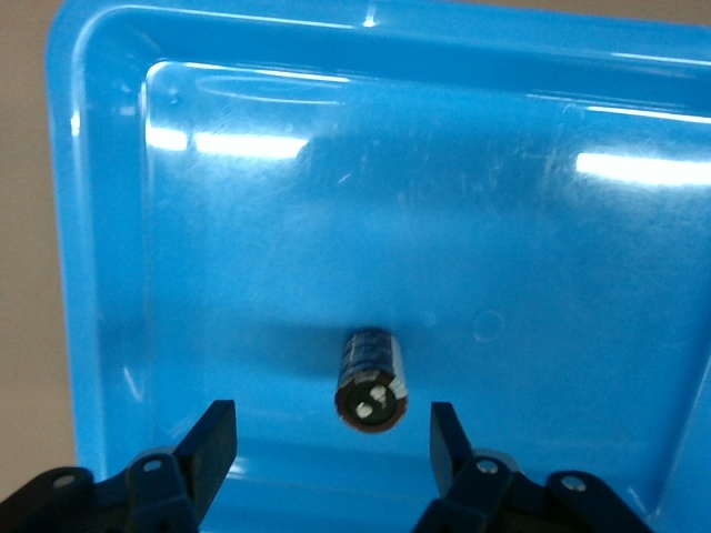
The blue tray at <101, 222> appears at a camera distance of 19 centimeters.
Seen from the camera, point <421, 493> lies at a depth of 24 centimeters.
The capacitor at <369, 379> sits 17 centimeters from the camera.
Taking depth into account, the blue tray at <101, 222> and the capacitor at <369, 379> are 13 centimeters apart.
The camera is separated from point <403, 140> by 19 centimeters.
